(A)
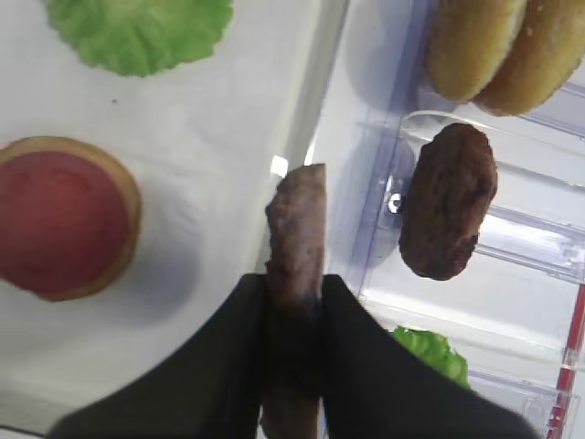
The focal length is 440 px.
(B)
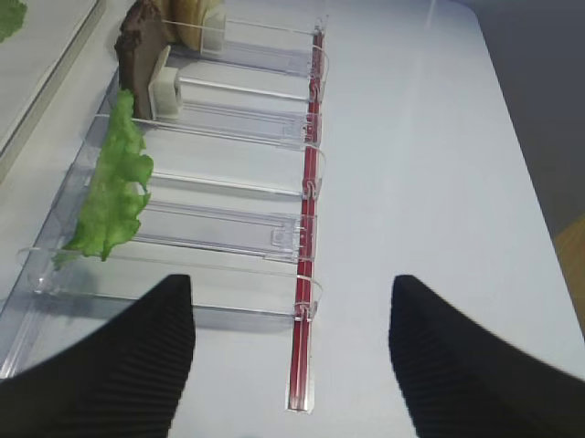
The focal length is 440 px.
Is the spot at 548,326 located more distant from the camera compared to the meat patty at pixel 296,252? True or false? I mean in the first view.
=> true
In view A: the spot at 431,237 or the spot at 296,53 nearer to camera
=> the spot at 431,237
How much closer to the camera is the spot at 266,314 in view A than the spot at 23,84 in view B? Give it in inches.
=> 11.1 in
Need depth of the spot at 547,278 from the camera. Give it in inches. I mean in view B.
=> approx. 13.6 in
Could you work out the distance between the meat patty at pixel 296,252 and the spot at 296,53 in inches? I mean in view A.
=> approx. 8.7 in
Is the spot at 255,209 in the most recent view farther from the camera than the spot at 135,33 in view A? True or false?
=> true
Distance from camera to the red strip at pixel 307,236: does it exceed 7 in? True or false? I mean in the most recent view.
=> true
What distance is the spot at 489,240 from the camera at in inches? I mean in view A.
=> approx. 12.5 in
